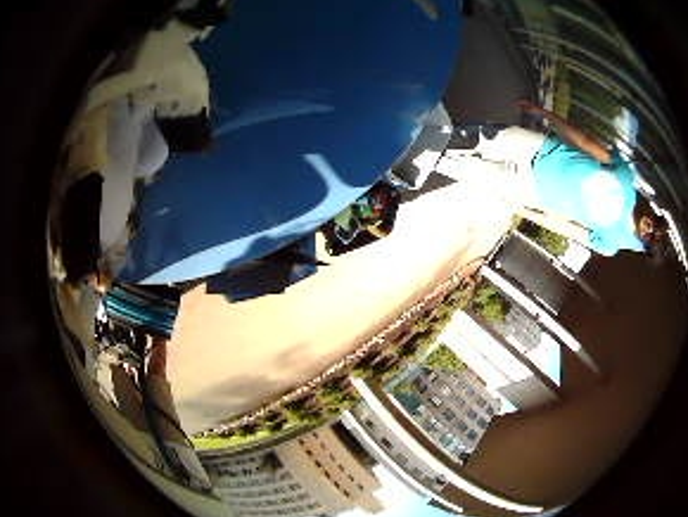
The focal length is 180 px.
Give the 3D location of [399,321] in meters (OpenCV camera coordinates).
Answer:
(1.362, 1.609, 4.303)

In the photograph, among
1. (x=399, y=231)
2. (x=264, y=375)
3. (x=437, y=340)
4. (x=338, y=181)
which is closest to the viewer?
(x=338, y=181)

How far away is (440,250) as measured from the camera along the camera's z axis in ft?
11.103

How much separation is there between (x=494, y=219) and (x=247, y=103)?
5.585 meters

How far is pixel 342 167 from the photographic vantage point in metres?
0.310

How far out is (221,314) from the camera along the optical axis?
151.1 centimetres

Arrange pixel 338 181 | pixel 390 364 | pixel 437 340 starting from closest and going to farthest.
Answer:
pixel 338 181, pixel 390 364, pixel 437 340

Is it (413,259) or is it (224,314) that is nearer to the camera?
(224,314)

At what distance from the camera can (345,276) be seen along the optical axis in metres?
2.203

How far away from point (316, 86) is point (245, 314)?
195.0 centimetres

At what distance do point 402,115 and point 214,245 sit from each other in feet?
1.434

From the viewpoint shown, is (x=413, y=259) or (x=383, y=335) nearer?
(x=413, y=259)

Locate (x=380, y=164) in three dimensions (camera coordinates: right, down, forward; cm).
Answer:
(7.6, -20.0, 34.7)

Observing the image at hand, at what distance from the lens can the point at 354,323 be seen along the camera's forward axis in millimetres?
3155

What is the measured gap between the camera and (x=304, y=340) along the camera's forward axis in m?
2.614

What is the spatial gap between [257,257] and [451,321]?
728.0 centimetres

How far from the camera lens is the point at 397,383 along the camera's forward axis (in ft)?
16.799

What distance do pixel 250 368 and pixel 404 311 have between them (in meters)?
3.536

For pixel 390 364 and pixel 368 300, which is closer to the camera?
pixel 368 300

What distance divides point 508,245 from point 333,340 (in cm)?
798.9

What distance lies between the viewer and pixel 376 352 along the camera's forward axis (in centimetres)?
471.7

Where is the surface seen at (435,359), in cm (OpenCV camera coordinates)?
(317.1, 376.6, 557.8)

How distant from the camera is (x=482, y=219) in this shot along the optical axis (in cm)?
362.7
